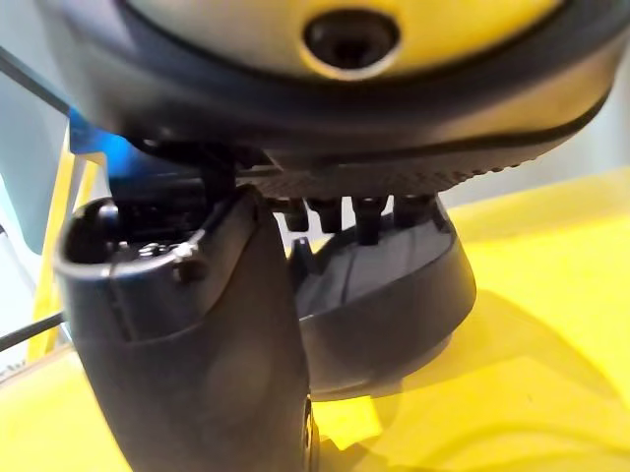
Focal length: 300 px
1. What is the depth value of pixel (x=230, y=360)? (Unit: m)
0.053 m.
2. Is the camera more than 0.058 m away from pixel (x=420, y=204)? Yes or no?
Yes.
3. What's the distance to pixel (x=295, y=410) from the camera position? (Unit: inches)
2.8 in.
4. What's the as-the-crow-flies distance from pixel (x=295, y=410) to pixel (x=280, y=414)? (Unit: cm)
0.7 cm.
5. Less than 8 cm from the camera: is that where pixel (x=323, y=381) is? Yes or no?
No.
